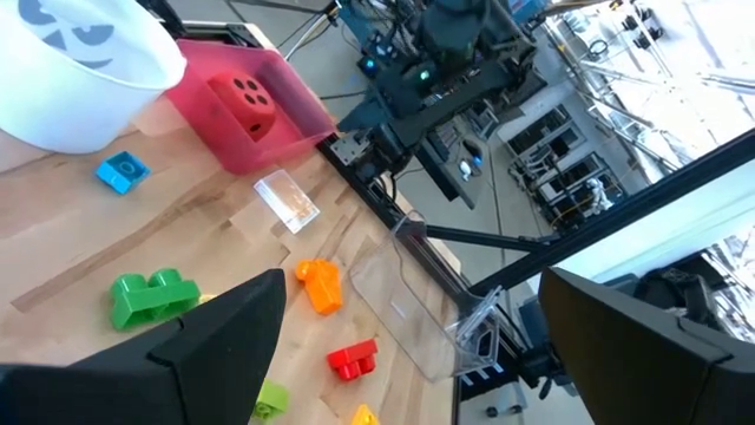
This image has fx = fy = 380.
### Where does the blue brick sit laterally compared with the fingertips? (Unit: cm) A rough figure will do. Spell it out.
twenty-seven centimetres to the left

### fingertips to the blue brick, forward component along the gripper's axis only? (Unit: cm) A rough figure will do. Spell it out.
twenty-seven centimetres

